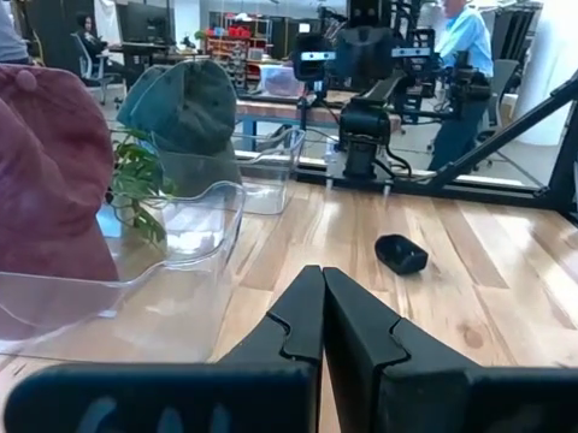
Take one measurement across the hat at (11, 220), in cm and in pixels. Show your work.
Real size ≈ 21.5 cm
Endpoints: (11, 65), (11, 339)
Apparent size = 339 − 65 = 274 px
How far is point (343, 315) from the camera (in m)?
0.08
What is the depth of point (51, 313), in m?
0.31
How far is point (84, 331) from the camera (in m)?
0.36
